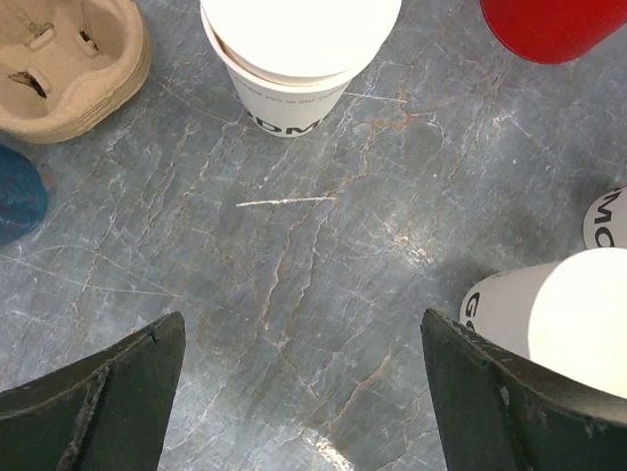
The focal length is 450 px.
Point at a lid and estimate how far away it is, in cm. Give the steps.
Pixel: (309, 32)
Endpoints: (217, 33), (388, 33)
Span in pixels = 388 - 217 = 171 px
True span ≈ 7.3 cm
Depth = focal length * true span / span in pixels = 450 * 7.3 / 171 = 19.2 cm
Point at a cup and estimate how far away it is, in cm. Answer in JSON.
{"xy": [583, 315], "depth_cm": 21.5}
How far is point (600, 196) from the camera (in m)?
0.34
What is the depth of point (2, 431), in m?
0.06
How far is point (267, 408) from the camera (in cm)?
31.0
